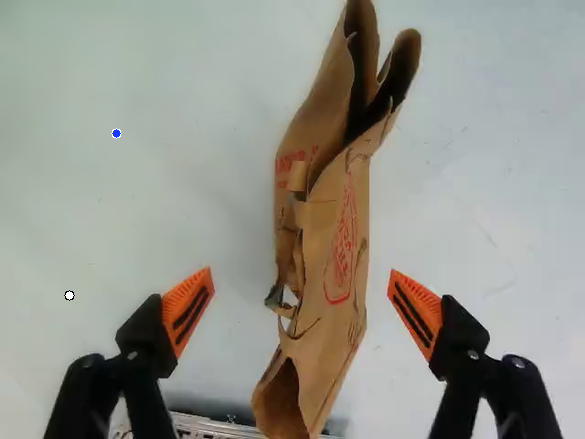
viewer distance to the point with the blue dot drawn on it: 416 millimeters.
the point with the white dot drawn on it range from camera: 475 millimeters.
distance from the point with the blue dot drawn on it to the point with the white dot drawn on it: 377 millimeters.
